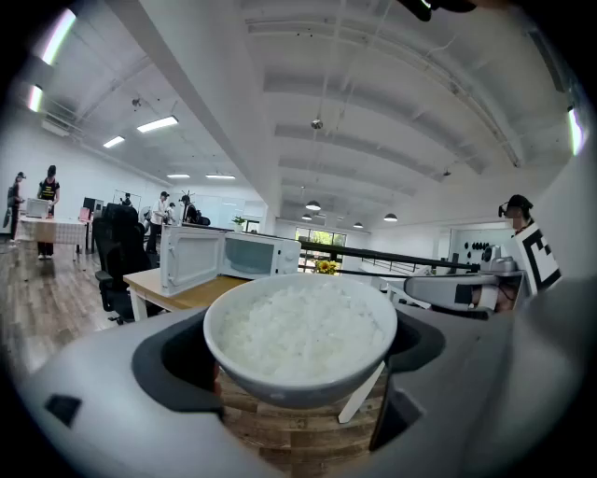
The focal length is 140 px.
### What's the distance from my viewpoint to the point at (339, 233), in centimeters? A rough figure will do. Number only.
617

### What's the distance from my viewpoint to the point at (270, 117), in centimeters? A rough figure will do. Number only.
254

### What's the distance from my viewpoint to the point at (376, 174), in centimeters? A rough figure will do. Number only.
408

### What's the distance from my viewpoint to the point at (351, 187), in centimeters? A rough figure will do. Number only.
492

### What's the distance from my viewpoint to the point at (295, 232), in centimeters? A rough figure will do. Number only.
620

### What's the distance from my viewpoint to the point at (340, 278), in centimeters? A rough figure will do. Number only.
11

